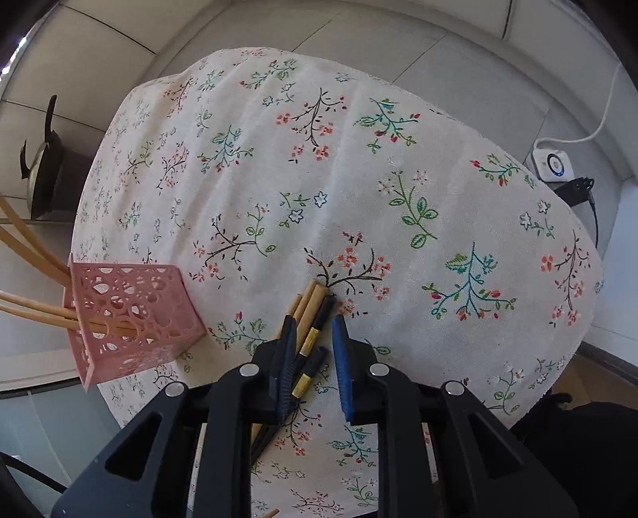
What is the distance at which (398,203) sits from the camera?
13.1cm

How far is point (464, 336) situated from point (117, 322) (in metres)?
0.208

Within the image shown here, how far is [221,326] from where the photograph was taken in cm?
17.2

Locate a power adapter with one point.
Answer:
(554, 165)

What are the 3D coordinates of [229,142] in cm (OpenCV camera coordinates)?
(-7.0, -9.9, 17.4)

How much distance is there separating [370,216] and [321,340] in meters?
0.080

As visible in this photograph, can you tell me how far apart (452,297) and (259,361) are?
0.105m

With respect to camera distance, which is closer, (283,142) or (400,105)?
(400,105)

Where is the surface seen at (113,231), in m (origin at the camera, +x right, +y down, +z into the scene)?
(-0.259, -0.041, 0.235)

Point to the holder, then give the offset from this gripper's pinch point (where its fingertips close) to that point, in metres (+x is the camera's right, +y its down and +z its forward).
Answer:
(127, 314), offset (-0.123, -0.003, -0.006)

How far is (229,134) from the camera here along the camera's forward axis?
0.175 metres

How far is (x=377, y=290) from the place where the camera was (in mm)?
137

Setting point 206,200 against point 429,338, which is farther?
point 206,200

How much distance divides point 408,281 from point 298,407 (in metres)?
0.114

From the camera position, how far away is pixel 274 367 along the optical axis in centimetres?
8.0

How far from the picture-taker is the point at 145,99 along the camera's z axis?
23.0cm

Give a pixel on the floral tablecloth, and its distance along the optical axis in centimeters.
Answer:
[359, 159], 13.8 centimeters

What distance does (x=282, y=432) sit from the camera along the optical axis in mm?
156

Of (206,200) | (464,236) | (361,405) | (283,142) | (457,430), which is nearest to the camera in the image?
(457,430)

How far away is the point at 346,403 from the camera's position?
69 mm
